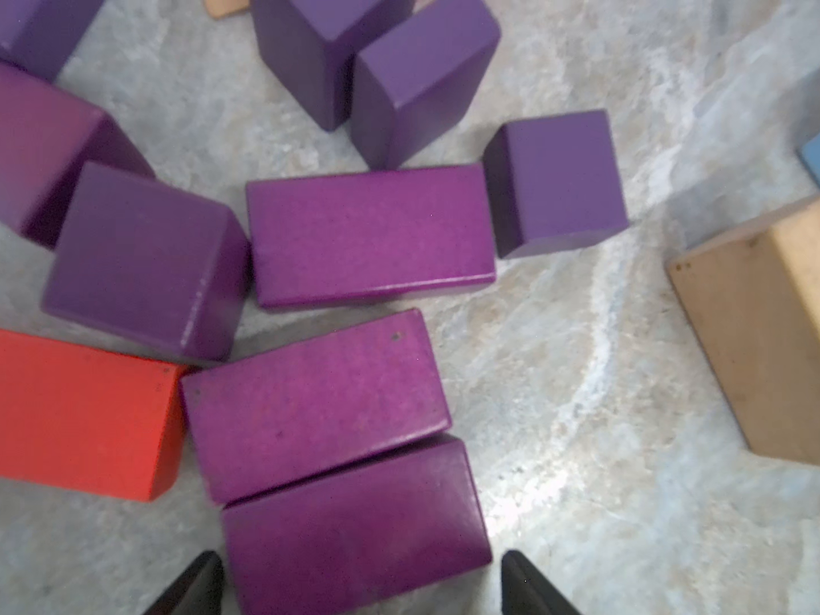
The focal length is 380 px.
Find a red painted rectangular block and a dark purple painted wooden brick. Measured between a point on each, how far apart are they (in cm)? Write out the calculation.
Red painted rectangular block: at (18, 407), depth ≈ 8.3 cm
Dark purple painted wooden brick: at (354, 540), depth ≈ 8.9 cm
Offset across the image ≈ 7.9 cm
Depth offset = 8.9 − 8.3 = 0.6 cm
Distance = √(offset across the image² + depth offset²) = √(7.9² + 0.6²) = 7.9 cm
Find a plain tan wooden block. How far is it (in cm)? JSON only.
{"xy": [806, 331], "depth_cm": 8.8}
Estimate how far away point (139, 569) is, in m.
0.097
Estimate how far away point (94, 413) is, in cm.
8.4
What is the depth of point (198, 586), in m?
0.081
